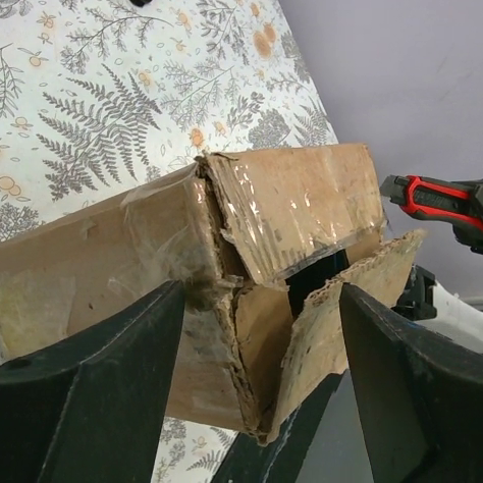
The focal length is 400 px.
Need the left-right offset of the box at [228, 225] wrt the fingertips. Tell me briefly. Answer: About 11 mm to the left.
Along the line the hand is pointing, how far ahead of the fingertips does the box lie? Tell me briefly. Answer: About 11 mm, forward only.
